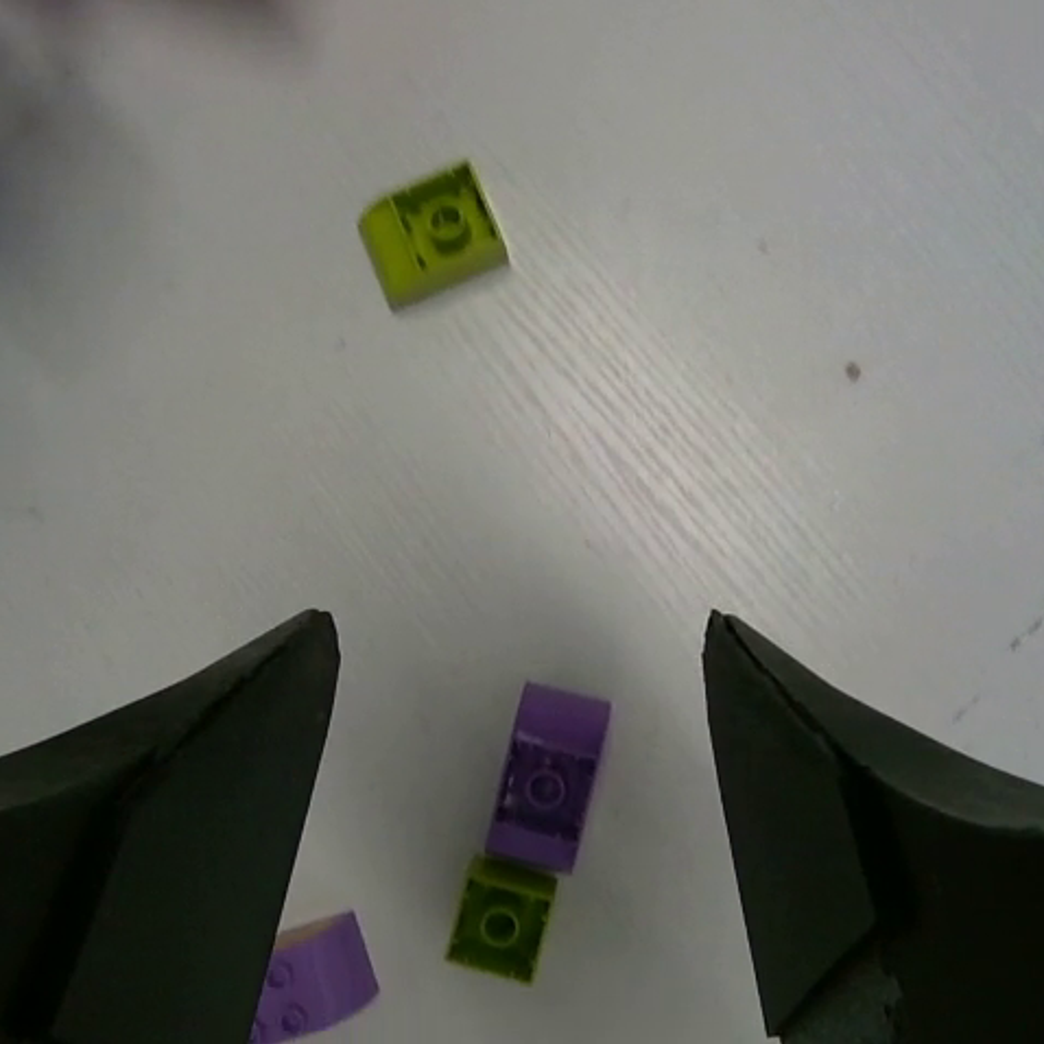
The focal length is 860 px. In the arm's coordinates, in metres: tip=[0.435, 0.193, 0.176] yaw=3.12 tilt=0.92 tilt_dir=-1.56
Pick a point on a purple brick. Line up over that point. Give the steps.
Purple brick: pixel (562, 726)
Where the gripper would land: (556, 596)
Error right in the picture ≈ 0.004 m
Error up in the picture ≈ -0.043 m
Picture right, in the arm's axes = (cos(yaw), sin(yaw)) = (cos(3.12), sin(3.12)) = (-1.000, 0.022)
Picture up, in the arm's axes = (-sin(yaw), cos(yaw)) = (-0.022, -1.000)
Move = error right × picture right + error up × picture up = 0.004 × (-1.000, 0.022) + (-0.043) × (-0.022, -1.000) = (-0.003, 0.043) m
New position = tip + move = (0.435, 0.193) + (-0.003, 0.043) = (0.432, 0.236) m
Length of the move = √((-0.003)² + 0.043²) = 0.043 m
Lined up to begin with (within 0.02 m)? 0.043 ≥ 0.02, so no
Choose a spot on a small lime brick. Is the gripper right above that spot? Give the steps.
Small lime brick: pixel (431, 234)
Where the gripper would land: (556, 596)
Error right in the picture ≈ -0.044 m
Error up in the picture ≈ 0.126 m
Picture right, in the arm's axes = (cos(yaw), sin(yaw)) = (cos(3.12), sin(3.12)) = (-1.000, 0.022)
Picture up, in the arm's axes = (-sin(yaw), cos(yaw)) = (-0.022, -1.000)
Move = error right × picture right + error up × picture up = -0.044 × (-1.000, 0.022) + 0.126 × (-0.022, -1.000) = (0.041, -0.127) m
New position = tip + move = (0.435, 0.193) + (0.041, -0.127) = (0.476, 0.066) m
Length of the move = √(0.041² + (-0.127)²) = 0.133 m
Lined up (within 0.02 m)? 0.133 ≥ 0.02, so no
